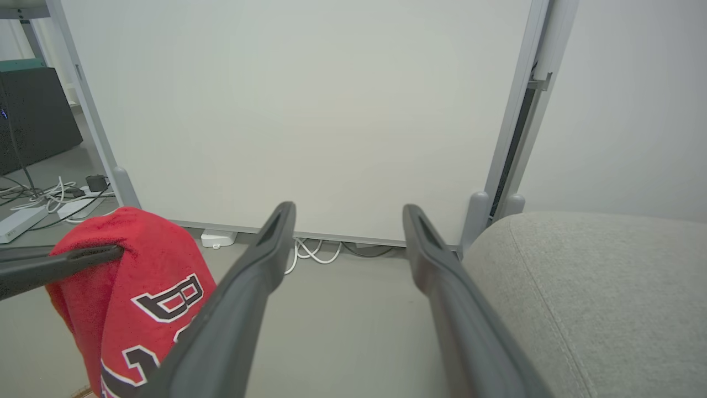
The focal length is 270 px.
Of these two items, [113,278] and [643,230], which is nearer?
[113,278]

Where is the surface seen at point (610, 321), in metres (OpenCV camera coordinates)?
(0.206, 0.098, 0.203)

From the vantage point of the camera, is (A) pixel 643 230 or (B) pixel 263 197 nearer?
(A) pixel 643 230

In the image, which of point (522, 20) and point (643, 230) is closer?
point (643, 230)

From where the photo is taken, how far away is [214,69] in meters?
0.574

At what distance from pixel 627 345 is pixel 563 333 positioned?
4.0 cm

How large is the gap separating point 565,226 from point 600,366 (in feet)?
0.606

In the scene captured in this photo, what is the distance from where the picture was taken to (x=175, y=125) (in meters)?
0.650

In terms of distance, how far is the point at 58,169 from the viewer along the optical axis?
1.371m

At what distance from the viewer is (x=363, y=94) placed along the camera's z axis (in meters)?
0.558

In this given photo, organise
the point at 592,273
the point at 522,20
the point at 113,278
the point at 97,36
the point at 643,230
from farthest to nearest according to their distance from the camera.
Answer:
1. the point at 97,36
2. the point at 522,20
3. the point at 643,230
4. the point at 592,273
5. the point at 113,278

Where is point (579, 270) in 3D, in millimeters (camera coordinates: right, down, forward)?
(223, 70, 255)

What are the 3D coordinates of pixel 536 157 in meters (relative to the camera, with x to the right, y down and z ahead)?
(0.399, -0.088, 0.572)

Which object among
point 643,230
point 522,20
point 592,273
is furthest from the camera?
point 522,20

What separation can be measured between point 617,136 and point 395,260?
1.878 ft

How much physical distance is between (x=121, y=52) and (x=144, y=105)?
0.384 ft

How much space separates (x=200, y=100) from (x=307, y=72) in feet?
0.861

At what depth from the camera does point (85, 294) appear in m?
0.182

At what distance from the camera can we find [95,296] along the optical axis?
7.28 inches

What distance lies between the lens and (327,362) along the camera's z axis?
0.522 meters

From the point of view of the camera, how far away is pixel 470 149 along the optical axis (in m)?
0.582

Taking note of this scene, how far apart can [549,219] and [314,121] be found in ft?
1.538

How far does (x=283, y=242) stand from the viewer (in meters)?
0.086
